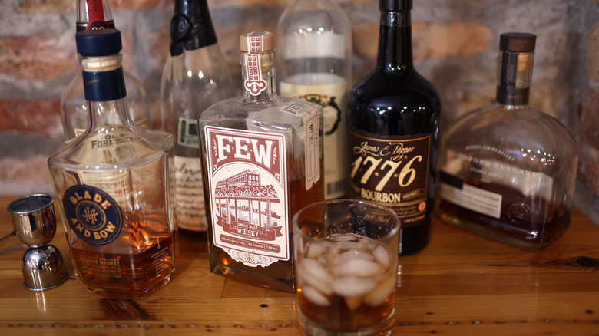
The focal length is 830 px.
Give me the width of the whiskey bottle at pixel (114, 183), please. 4.1 in
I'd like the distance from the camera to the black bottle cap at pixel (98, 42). 26.5 in
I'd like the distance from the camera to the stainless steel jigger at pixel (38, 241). 29.4 in
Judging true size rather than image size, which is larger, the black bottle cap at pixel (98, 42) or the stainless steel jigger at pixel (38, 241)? the stainless steel jigger
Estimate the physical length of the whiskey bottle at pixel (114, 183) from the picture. 9.3 in
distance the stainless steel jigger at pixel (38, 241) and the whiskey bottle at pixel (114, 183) 3.7 in
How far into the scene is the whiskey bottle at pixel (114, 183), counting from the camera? 28.3 in
